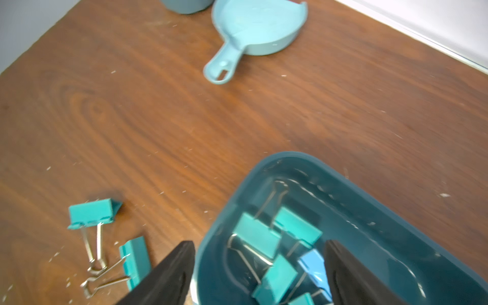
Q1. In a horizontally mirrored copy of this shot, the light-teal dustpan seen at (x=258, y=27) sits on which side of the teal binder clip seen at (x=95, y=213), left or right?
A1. Left.

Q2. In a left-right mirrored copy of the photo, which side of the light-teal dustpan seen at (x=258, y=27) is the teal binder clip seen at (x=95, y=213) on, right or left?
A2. Right.

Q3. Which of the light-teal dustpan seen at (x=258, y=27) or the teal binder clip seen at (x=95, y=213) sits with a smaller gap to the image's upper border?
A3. The light-teal dustpan.

